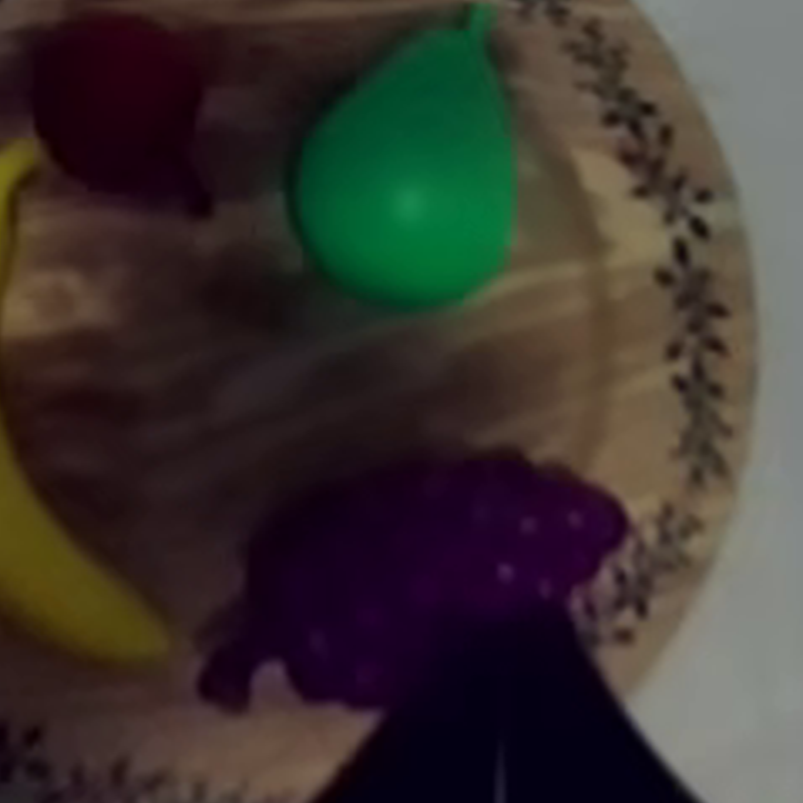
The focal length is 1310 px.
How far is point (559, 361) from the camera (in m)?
0.399
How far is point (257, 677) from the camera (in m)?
0.362
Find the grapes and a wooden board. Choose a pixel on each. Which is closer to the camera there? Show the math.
Grapes: at (394, 579), depth ≈ 33.4 cm
Wooden board: at (233, 364), depth ≈ 36.8 cm
Depths: 33.4 < 36.8
Closer: grapes
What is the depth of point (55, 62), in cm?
32.0
